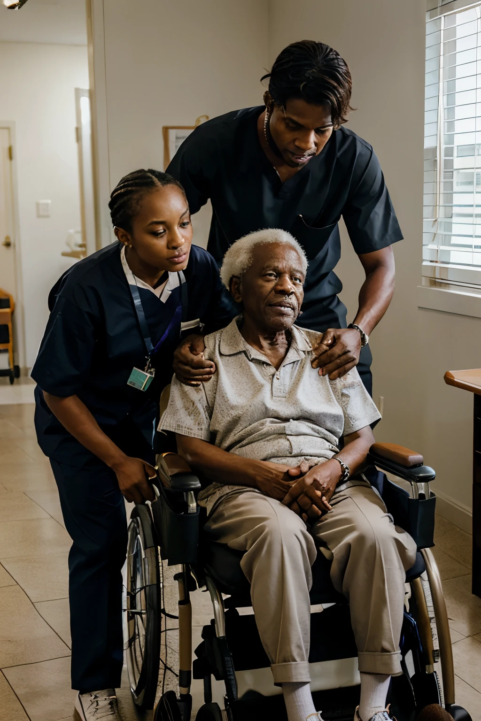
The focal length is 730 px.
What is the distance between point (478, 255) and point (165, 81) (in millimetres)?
2207

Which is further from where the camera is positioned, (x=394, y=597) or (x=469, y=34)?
(x=469, y=34)

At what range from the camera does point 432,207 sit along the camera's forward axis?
3.17 meters

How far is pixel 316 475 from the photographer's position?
1552 millimetres

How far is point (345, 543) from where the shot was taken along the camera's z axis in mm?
1449

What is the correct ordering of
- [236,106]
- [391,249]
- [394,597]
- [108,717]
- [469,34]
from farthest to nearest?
[236,106] → [469,34] → [391,249] → [108,717] → [394,597]

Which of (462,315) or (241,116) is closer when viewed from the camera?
(241,116)

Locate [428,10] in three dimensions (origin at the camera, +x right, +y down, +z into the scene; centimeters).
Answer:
(78, -145, 303)

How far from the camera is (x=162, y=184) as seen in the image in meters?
1.60

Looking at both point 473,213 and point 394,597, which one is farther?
point 473,213

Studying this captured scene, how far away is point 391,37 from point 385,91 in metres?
0.23

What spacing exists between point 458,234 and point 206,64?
2.05 metres

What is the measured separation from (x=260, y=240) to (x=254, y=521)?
2.13 feet

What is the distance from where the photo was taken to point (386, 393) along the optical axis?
11.7 ft

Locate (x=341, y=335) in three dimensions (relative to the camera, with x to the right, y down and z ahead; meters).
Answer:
(0.24, -0.06, 1.75)

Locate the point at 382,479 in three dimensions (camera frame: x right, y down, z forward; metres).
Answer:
(0.33, 0.28, 1.70)

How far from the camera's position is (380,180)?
1989 millimetres

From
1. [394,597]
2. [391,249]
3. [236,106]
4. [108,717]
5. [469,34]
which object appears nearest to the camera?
[394,597]

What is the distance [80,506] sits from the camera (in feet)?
5.67

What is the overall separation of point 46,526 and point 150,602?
1729 millimetres

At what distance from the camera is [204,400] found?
5.49 ft

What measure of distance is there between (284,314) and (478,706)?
1.11m

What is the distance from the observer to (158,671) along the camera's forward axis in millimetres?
1646
